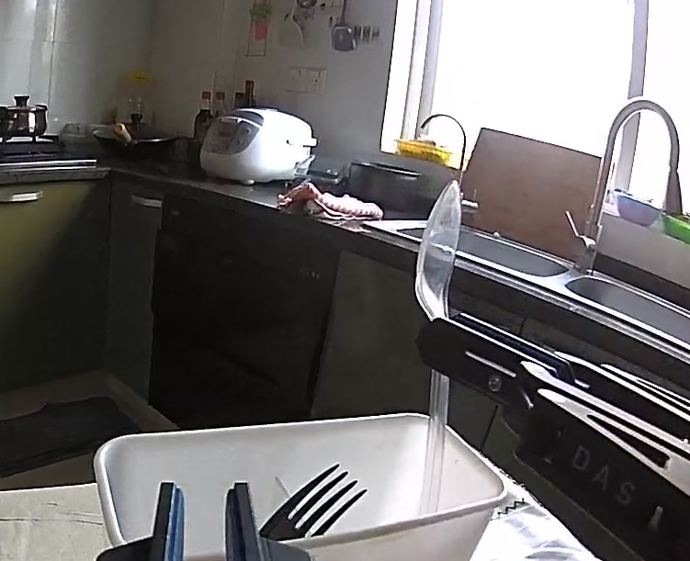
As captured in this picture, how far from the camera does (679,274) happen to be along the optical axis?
1238mm

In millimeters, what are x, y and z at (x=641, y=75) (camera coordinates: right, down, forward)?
(841, -573, 1332)

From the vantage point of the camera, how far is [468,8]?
161.7 centimetres

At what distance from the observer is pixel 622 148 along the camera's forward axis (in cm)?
136.9

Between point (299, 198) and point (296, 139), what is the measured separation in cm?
48.0

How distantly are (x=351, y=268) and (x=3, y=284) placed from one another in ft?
3.40

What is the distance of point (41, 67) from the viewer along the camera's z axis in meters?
1.83

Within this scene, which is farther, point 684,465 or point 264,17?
point 264,17

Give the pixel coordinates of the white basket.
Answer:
[390, 432]

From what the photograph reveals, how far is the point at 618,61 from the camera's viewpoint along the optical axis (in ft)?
4.51

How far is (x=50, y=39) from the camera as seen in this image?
183.1 centimetres

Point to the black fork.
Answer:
[312, 501]

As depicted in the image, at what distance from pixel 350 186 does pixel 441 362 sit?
1401mm

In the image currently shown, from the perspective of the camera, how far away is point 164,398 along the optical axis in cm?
161.8

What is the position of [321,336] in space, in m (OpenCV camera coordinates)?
(-0.051, 0.118, 1.202)

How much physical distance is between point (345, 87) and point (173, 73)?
0.77m

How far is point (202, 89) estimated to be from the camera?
2.01 metres

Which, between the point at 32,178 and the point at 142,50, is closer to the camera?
the point at 32,178

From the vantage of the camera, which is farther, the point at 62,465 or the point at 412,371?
the point at 62,465
